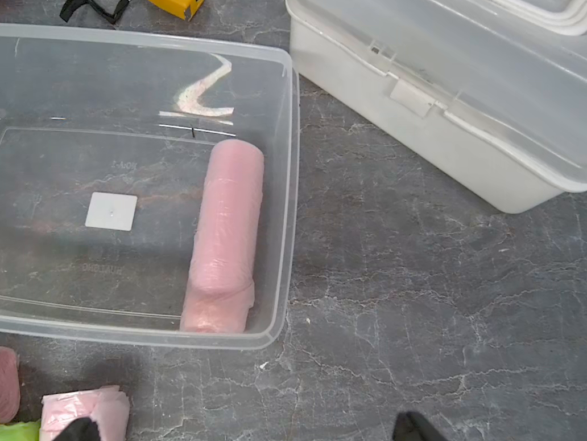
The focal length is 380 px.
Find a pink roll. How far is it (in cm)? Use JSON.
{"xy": [225, 229], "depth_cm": 28.4}
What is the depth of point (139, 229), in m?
0.332
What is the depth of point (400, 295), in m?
0.313
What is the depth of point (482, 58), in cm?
25.2
